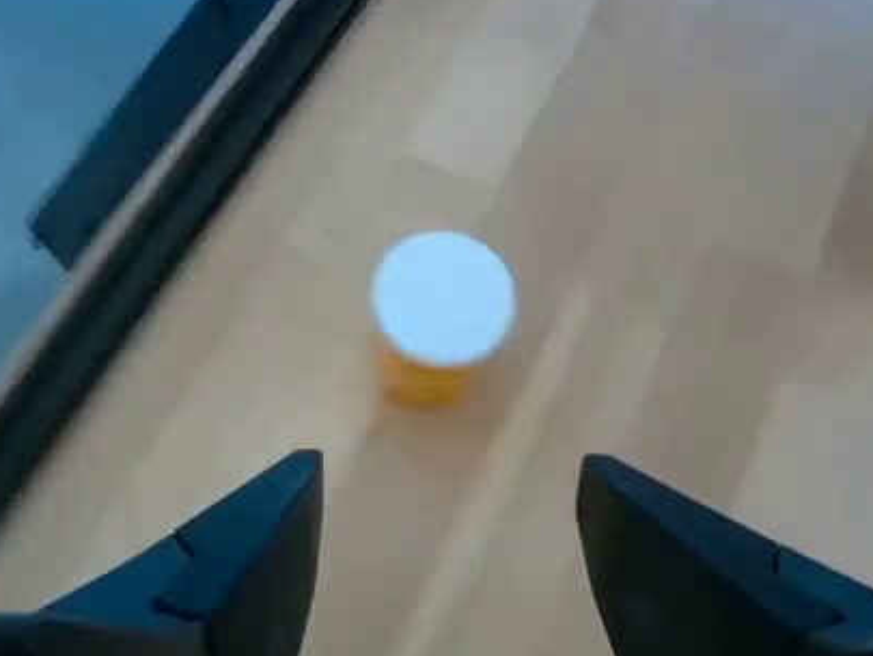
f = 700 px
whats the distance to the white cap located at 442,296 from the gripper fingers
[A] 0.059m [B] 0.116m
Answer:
[B] 0.116m
